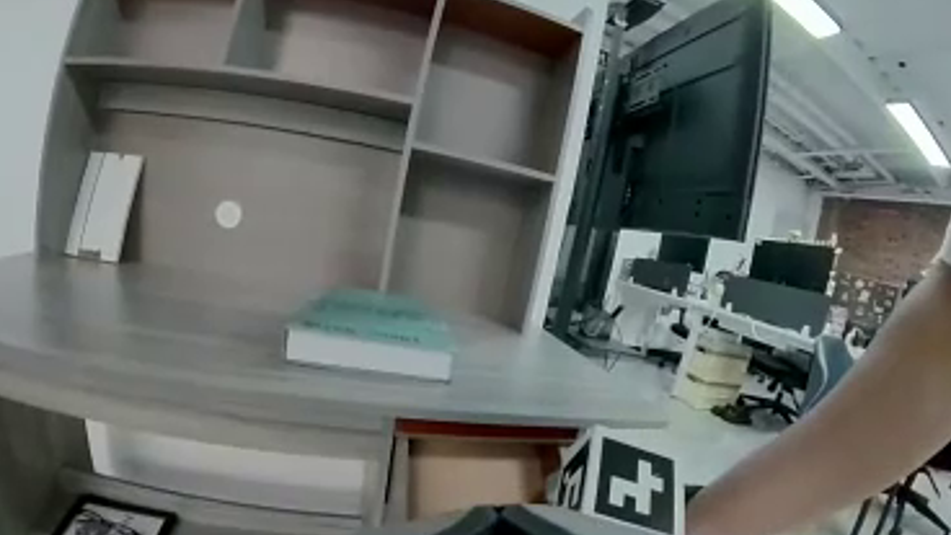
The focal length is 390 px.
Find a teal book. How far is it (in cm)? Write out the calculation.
Location: (373, 339)
Edge pixels: (289, 321), (453, 342)
Size in pixels = √((453 − 289)² + (342 − 321)²) = 165 px
Physical size ≈ 16.8 cm
Distance = focal length × physical size / size in pixels = 390 × 16.8 / 165 = 39.7 cm
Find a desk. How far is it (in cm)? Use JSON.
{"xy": [125, 339], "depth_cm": 29.6}
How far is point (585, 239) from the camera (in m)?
1.23
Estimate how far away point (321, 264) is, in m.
0.70
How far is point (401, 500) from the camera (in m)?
0.36
